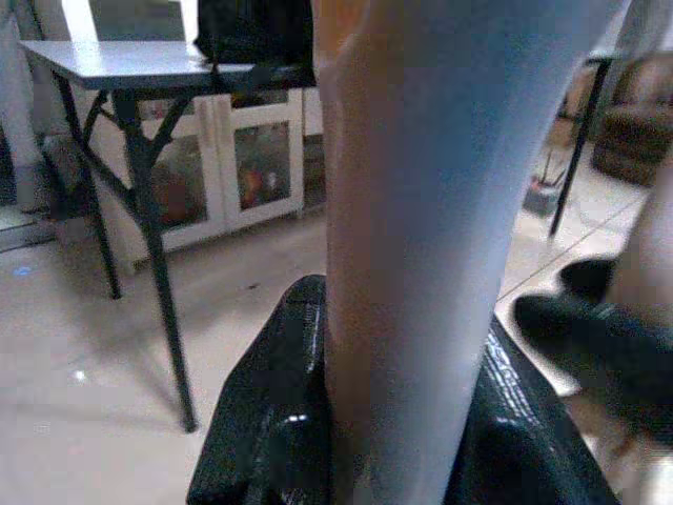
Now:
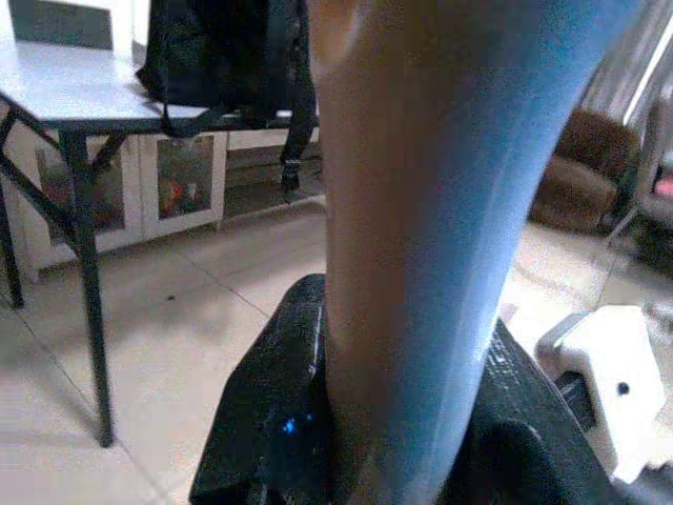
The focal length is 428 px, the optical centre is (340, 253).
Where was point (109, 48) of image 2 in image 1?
[181, 39]
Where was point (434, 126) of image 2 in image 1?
on the gripper
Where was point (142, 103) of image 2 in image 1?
[197, 65]
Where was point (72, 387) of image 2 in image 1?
[158, 372]
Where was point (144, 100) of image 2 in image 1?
[200, 63]
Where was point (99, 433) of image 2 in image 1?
[181, 418]
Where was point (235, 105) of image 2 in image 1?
[290, 57]
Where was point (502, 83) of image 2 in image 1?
on the gripper
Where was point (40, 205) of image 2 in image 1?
[114, 187]
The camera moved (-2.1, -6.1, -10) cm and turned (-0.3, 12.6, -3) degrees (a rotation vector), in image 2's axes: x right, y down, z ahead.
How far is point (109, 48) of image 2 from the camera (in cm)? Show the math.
Match in image 1: (181, 39)
Lens distortion: small
With the camera's turn undone = (181, 39) rotated by (0.3, -12.6, 3) degrees = (75, 0)
Disparity in y = 0 − 48 = -48 px
Pixels from centre = 0 − 253 = -253 px
Depth = (focal length × move down − pixels from centre × move ahead) ÷ disparity = (428 × (-6.1) − (-253) × (-10)) ÷ (-48) = (-2610.8 − 2530) ÷ (-48) = -5140.8 ÷ (-48) = 107.1 cm
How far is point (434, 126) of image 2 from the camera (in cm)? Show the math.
Match in image 1: it moves with the camera, so can't triangulate
Depth ≈ 5.2 cm
